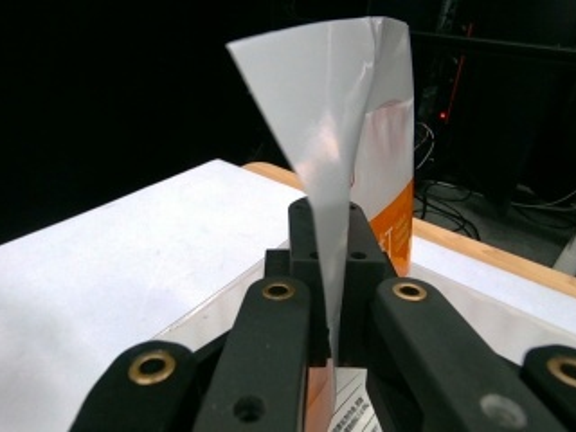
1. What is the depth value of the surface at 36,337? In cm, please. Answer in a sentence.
The distance from the camera to the surface at 36,337 is 27.3cm.
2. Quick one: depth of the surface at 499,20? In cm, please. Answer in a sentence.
From the viewpoint of this photo, the surface at 499,20 is 149.0cm away.
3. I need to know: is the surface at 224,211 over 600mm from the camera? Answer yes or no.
no
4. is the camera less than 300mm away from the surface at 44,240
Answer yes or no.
no
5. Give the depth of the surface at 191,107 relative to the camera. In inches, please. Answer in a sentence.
The surface at 191,107 lies at roughly 43.7in from the camera.
